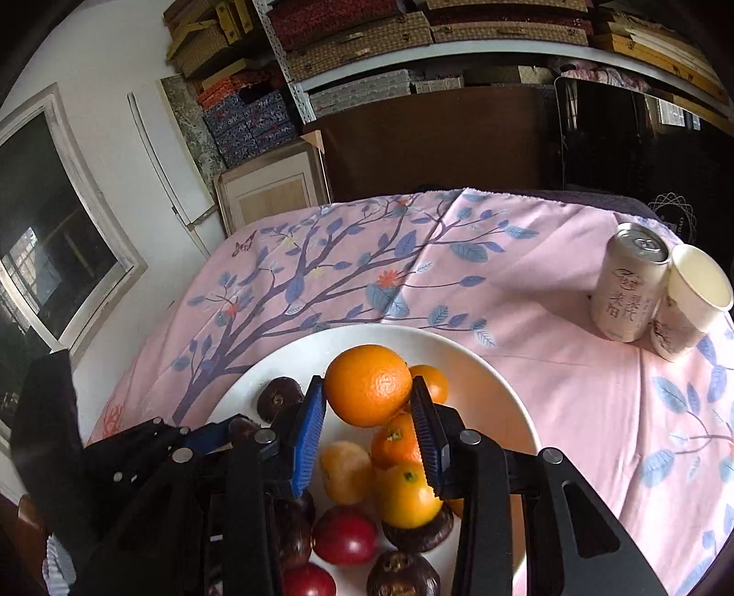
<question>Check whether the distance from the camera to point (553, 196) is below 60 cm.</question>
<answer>Yes.</answer>
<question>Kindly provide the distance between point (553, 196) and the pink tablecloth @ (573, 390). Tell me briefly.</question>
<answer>The 3D distance between point (553, 196) and the pink tablecloth @ (573, 390) comes to 329 mm.</answer>
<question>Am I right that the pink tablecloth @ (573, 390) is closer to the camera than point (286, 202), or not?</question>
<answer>Yes.</answer>
